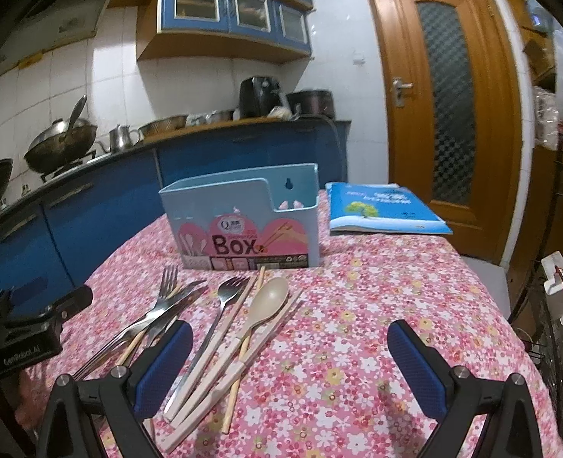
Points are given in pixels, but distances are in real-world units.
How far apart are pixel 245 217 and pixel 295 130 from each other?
38.12 inches

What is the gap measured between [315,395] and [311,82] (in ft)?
5.905

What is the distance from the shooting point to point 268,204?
0.797 ft

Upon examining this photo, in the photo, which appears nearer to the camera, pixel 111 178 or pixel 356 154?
pixel 111 178

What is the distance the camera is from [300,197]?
0.298 m

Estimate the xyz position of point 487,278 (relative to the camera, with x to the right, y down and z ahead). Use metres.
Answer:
(1.154, 0.236, 0.925)

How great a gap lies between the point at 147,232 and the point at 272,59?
1574mm

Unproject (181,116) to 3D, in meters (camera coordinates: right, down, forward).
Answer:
(-0.409, -0.468, 0.830)

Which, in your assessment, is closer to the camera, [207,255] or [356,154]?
[207,255]

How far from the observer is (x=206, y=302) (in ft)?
0.750

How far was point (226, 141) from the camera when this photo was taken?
0.815 metres

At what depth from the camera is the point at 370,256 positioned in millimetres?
285

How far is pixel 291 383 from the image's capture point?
0.135 meters

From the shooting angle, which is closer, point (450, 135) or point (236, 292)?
point (236, 292)

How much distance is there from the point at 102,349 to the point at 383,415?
9.58 inches

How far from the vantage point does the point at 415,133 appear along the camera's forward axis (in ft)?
3.623

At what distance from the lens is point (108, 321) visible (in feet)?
0.676

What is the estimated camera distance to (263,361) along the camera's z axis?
0.155 m

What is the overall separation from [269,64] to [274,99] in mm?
634

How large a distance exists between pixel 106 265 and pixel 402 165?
1413 mm

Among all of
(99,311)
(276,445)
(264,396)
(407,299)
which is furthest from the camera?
(99,311)

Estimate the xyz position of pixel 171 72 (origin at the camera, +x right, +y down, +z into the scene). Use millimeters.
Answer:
(-602, -881, 992)

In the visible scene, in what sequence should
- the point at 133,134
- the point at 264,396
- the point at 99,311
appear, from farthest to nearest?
the point at 133,134 → the point at 99,311 → the point at 264,396
